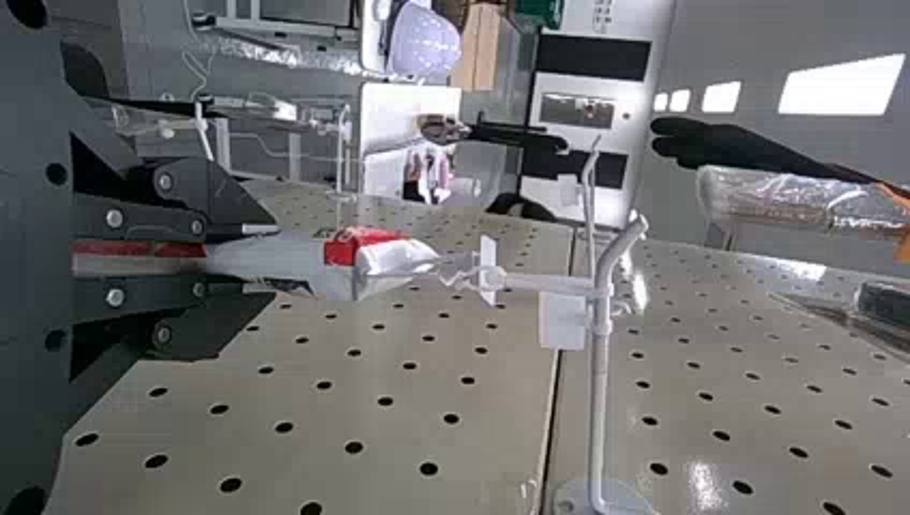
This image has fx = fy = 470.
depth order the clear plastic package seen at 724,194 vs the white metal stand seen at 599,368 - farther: the clear plastic package
